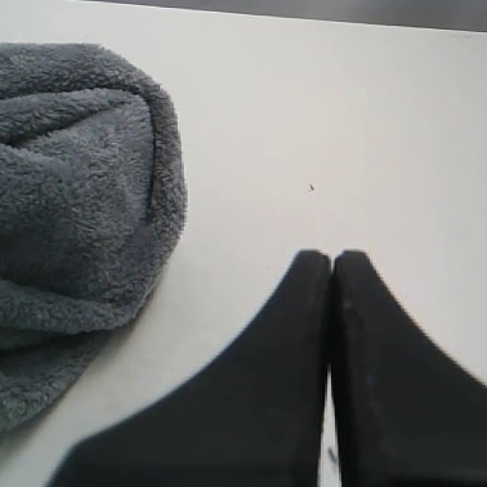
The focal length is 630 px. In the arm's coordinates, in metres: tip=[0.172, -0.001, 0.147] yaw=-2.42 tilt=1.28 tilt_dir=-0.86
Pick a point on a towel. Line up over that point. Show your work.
Towel: pixel (28, 204)
Spot straight below the gripper: below the picture
Gap right in the picture ≈ -0.109 m
Gap up in the picture ≈ 0.108 m
Picture right, in the arm's axes = (cos(yaw), sin(yaw)) = (cos(-2.42), sin(-2.42)) = (-0.751, -0.661)
Picture up, in the arm's axes = (-sin(yaw), cos(yaw)) = (0.661, -0.751)
Move = gap right · picture right + gap up · picture up = -0.109 · (-0.751, -0.661) + 0.108 · (0.661, -0.751) = (0.153, -0.009) m
New position = tip + move = (0.172, -0.001) + (0.153, -0.009) = (0.325, -0.010) m
Distance to move = √(0.153² + (-0.009)²) = 0.153 m
Lined up already (within 0.02 m)? 0.153 ≥ 0.02, so no
